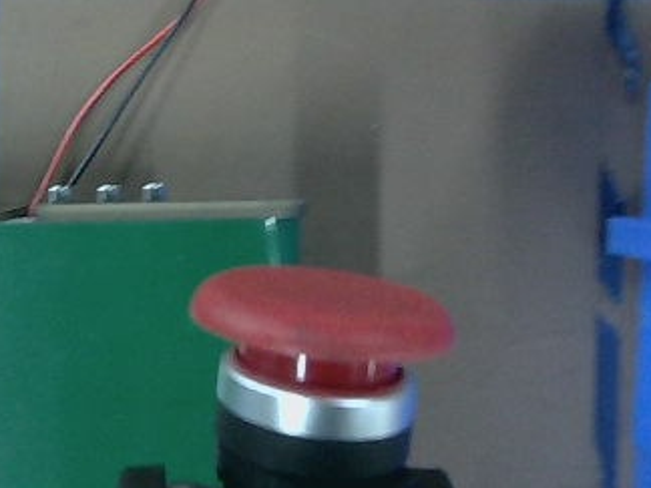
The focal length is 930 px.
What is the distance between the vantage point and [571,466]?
1.362 feet

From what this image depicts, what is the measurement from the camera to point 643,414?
0.405 m

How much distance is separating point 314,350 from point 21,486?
0.675 feet

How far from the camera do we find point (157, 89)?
0.376m

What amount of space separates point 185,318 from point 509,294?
0.503 ft

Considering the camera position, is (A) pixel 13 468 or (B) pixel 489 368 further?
(B) pixel 489 368

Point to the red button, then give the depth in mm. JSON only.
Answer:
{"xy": [324, 322], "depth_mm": 146}

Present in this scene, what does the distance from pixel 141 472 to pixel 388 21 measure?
0.897 feet

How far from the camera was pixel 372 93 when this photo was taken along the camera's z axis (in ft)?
1.278

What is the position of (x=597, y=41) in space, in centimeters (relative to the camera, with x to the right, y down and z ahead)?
(11.3, -8.5, 40.2)

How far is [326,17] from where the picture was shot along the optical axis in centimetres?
38.4

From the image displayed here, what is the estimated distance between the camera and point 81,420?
312mm

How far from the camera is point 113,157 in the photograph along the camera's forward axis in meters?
0.376

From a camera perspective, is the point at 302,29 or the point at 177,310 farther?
the point at 302,29

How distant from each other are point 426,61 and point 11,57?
6.74 inches

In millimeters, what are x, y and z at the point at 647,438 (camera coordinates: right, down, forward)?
(129, 78, 401)

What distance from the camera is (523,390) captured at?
409 millimetres

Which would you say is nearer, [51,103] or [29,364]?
[29,364]
